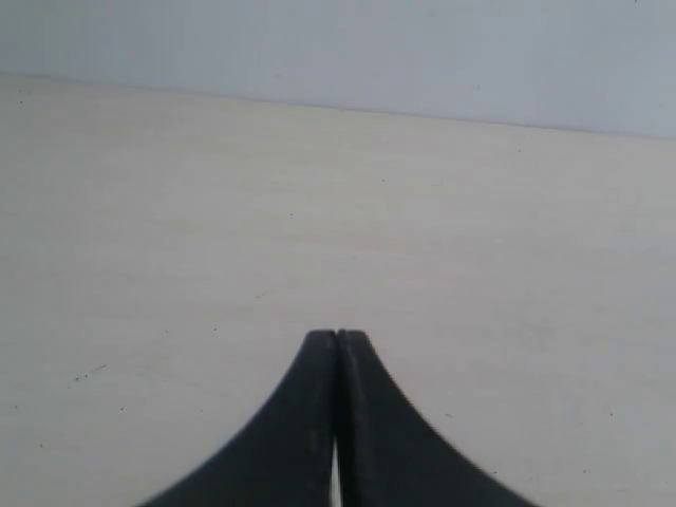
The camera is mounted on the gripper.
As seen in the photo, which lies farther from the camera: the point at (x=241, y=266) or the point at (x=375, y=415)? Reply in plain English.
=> Probably the point at (x=241, y=266).
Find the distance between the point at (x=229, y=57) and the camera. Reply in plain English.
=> Roughly 62.9 centimeters.
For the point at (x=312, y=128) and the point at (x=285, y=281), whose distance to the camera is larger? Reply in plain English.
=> The point at (x=312, y=128), by depth.
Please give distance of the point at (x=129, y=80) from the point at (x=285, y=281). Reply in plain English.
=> Close to 39.7 centimeters.
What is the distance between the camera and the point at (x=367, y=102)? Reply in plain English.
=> Close to 67.2 centimeters.
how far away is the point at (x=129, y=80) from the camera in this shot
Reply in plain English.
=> About 64.2 centimeters.
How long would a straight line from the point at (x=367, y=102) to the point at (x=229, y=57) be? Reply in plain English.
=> It's about 17.9 centimeters.
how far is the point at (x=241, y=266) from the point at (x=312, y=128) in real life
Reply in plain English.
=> Estimated: 26.4 centimeters.
